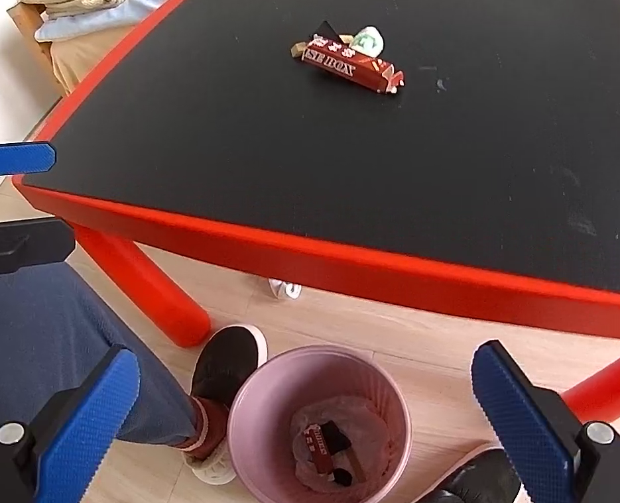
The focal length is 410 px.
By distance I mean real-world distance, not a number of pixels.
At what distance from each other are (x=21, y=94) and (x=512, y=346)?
5.844ft

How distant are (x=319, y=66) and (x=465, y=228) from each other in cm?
19.0

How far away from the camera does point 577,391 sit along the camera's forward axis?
17.66 inches

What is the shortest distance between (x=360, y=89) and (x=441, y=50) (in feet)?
0.298

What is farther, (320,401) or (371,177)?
(320,401)

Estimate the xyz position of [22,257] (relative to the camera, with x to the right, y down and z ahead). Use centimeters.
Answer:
(-10.4, 0.3, 12.2)

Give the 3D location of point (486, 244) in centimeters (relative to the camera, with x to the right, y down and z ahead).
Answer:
(9.8, -0.3, 21.3)

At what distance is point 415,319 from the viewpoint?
68.7cm

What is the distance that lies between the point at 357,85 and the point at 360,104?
2.7 cm

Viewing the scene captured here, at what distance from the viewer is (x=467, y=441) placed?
0.560 metres

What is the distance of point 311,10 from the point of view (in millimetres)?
402

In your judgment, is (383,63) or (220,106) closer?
(383,63)

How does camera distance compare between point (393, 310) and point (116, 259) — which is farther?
point (393, 310)

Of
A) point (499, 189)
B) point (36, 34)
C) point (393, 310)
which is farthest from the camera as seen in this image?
point (36, 34)

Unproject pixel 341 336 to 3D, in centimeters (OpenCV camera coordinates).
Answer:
(5.5, 14.7, 69.8)

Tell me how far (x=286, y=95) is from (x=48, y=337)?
266 mm

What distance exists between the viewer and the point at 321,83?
1.046ft

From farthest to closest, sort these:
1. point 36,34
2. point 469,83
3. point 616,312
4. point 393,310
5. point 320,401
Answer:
1. point 36,34
2. point 393,310
3. point 320,401
4. point 469,83
5. point 616,312

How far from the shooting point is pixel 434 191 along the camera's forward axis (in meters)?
0.239

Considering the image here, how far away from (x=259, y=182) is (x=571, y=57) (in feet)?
0.997

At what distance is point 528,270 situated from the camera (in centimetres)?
19.9

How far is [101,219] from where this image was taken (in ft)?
1.028

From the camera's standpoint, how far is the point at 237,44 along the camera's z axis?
0.390 m
